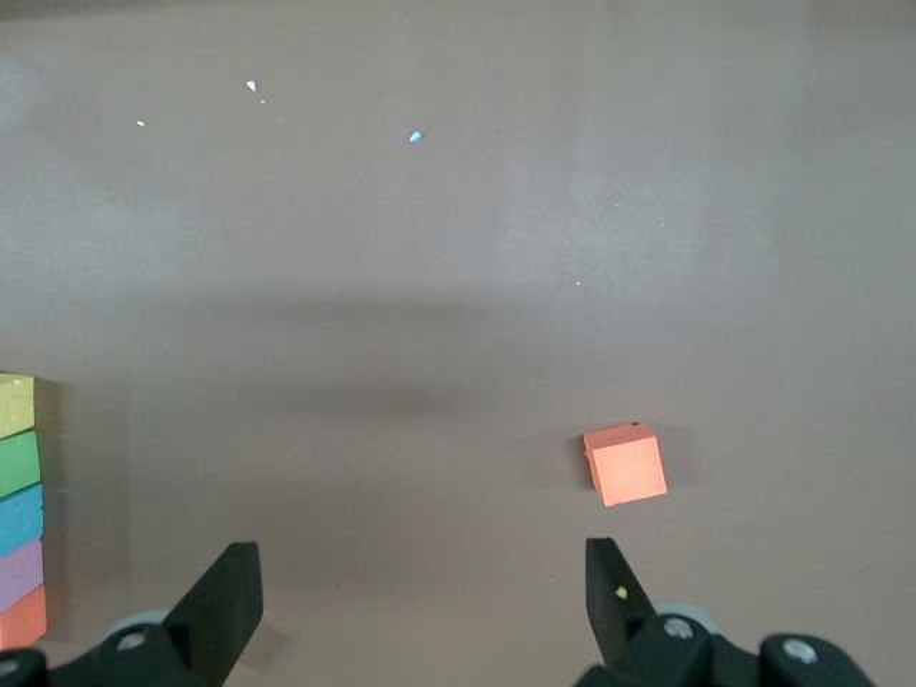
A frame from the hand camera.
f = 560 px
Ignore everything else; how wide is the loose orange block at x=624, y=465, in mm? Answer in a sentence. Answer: The real-world width of the loose orange block at x=624, y=465 is close to 68 millimetres.
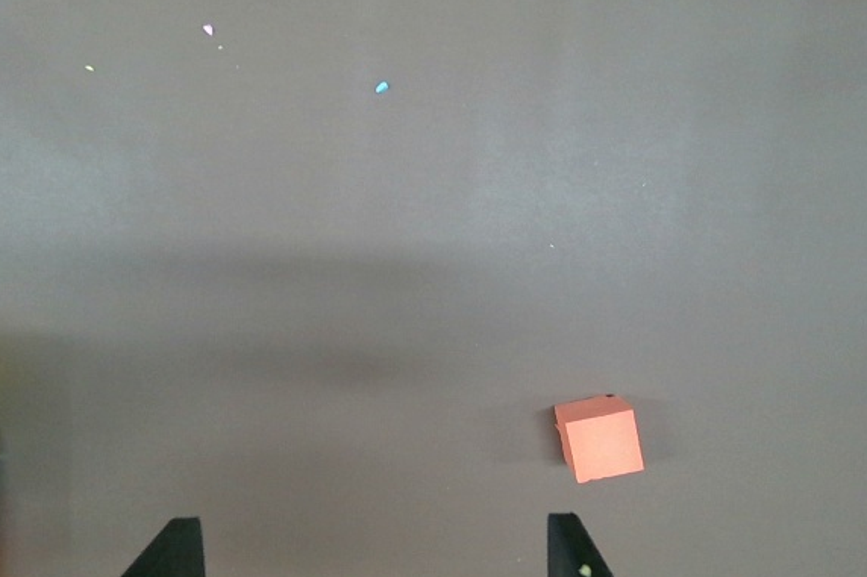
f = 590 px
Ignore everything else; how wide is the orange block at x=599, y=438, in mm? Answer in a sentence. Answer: The real-world width of the orange block at x=599, y=438 is close to 69 millimetres.
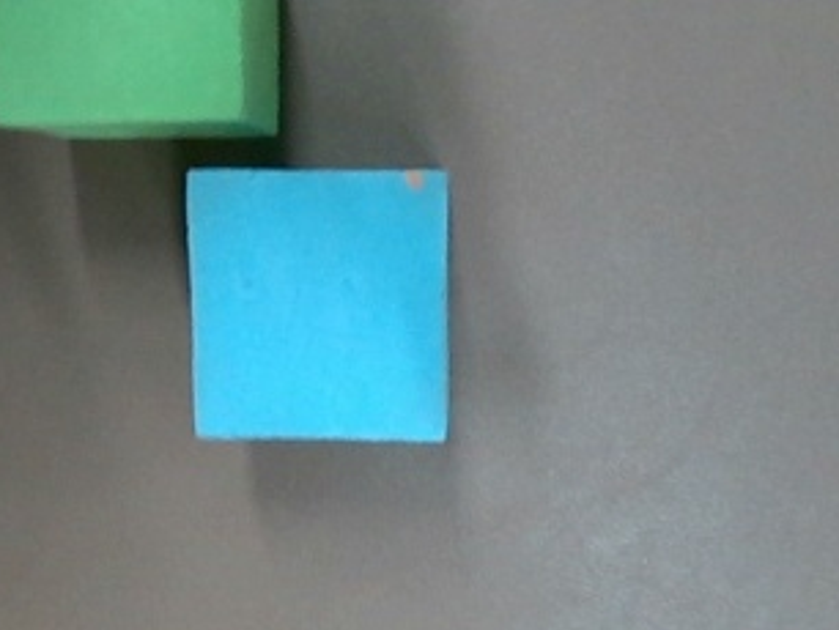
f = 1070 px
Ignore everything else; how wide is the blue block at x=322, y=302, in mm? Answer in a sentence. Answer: The real-world width of the blue block at x=322, y=302 is close to 59 millimetres.
